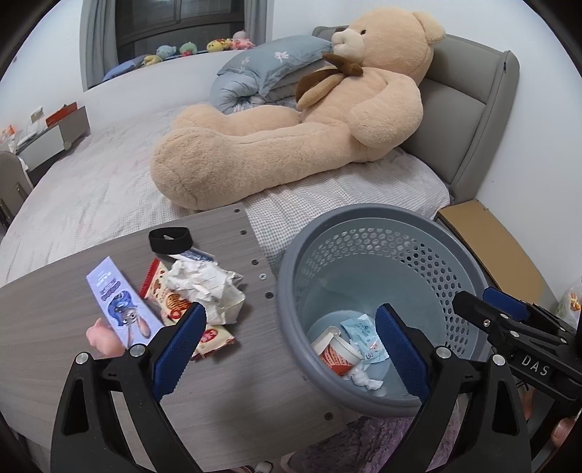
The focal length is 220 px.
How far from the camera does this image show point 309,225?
26.1 cm

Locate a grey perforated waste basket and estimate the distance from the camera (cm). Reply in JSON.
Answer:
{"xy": [469, 262], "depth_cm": 22.9}

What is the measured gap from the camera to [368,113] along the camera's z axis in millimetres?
445

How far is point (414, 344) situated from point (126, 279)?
0.964 feet

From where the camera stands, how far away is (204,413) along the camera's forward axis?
13.9cm

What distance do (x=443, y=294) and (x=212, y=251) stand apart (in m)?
0.335

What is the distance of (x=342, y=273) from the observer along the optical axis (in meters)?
0.362

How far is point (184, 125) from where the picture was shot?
525 mm

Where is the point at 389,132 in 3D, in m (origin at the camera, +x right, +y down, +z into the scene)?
(0.233, -0.265, 0.449)

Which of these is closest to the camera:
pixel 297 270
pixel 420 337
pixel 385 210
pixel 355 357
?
pixel 420 337

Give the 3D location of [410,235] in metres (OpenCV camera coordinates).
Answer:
(0.178, -0.013, 0.300)

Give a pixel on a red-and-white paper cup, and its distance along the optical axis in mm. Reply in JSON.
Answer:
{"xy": [337, 353], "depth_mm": 332}

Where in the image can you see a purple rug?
[364, 444]

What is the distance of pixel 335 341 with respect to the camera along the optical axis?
1.160 ft

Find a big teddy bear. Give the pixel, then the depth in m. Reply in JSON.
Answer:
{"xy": [291, 120], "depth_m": 0.693}

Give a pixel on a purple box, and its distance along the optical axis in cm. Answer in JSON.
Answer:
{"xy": [122, 304], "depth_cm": 16.7}

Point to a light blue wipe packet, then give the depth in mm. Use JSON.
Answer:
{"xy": [366, 337], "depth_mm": 389}

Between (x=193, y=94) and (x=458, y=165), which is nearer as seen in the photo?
(x=458, y=165)

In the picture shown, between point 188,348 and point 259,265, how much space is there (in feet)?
0.542

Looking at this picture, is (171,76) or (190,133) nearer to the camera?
(190,133)

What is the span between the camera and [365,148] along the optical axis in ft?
1.875

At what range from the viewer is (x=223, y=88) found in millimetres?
822

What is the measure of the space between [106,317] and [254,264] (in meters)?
0.179
